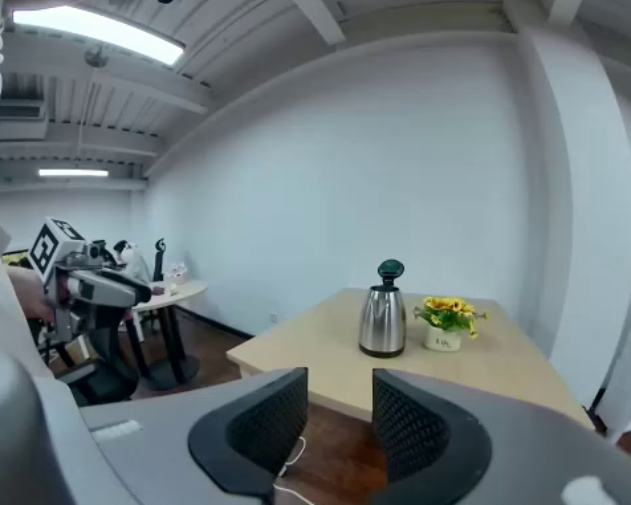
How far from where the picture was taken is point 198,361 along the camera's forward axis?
1.70 meters

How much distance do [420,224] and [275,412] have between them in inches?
51.54

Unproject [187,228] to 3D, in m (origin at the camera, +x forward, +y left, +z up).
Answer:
(2.733, 1.880, 0.376)

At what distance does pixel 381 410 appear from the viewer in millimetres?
83

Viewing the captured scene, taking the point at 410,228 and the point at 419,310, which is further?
the point at 410,228

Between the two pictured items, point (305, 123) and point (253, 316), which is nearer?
point (305, 123)

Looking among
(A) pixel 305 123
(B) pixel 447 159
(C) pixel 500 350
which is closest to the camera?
(C) pixel 500 350

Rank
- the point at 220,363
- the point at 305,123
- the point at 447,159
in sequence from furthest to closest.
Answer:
the point at 220,363, the point at 305,123, the point at 447,159

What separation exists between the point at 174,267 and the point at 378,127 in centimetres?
207.4

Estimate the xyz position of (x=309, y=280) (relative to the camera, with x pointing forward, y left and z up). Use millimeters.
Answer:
(1644, 51, -230)

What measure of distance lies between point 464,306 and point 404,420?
0.61 meters

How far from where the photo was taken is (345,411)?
1.178 feet

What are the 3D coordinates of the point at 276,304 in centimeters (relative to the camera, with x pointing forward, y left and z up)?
(187.3, 38.2, -49.2)

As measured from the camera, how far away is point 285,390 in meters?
0.08

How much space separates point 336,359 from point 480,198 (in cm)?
121.0

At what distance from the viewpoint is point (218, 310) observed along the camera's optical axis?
8.087 feet

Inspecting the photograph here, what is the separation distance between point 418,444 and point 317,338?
675 mm

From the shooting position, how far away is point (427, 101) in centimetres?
106.2

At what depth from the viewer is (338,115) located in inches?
55.33

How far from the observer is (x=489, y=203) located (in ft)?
3.06

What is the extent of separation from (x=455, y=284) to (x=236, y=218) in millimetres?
2070

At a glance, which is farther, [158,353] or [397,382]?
[158,353]

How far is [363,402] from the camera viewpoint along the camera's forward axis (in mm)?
362
